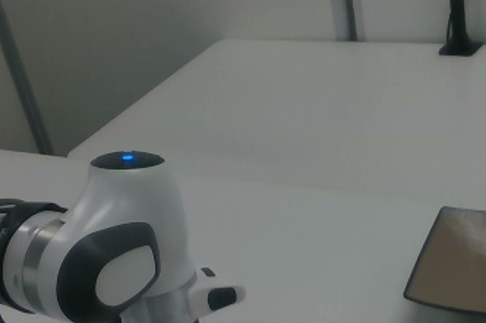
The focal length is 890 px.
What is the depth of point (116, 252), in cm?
77.4
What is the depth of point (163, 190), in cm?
82.9
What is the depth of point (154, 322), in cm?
86.8
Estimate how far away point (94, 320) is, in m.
0.787
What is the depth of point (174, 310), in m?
0.871
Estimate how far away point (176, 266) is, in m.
0.862
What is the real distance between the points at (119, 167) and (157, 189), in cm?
4.1
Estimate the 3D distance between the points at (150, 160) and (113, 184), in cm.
4.5
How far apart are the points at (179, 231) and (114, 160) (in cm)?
9.4
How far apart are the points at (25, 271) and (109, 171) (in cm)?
11.5
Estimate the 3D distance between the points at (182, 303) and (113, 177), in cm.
15.0
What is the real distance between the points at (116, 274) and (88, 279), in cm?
2.8
